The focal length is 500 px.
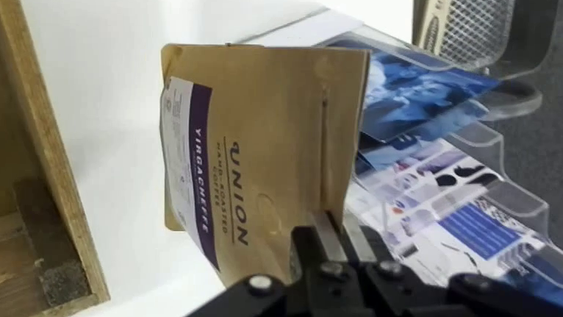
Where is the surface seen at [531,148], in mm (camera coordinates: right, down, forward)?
(917, -34, 1964)

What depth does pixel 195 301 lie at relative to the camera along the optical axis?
49.4 centimetres

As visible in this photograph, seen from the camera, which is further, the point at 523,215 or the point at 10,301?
the point at 523,215

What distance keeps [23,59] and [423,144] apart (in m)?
0.247

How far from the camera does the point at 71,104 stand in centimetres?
37.0

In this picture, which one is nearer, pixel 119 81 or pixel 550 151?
pixel 119 81

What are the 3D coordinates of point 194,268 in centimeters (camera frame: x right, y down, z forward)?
(-8.5, 10.8, 48.1)

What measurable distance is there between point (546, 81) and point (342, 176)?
194.8cm

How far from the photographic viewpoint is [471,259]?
371 millimetres

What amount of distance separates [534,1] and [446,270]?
0.502 metres

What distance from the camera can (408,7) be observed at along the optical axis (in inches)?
20.69

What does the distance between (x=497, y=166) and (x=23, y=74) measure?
331 mm

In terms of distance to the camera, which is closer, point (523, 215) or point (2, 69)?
point (2, 69)

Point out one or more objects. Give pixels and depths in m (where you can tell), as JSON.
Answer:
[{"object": "brown bag", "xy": [269, 140]}, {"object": "wooden box", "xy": [39, 104], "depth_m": 0.231}, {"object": "purple-banded label", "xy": [198, 170]}]

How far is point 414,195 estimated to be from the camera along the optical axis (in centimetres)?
37.4

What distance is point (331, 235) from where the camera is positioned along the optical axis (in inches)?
6.07

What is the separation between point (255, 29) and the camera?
437 millimetres

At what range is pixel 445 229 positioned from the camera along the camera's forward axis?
378 millimetres
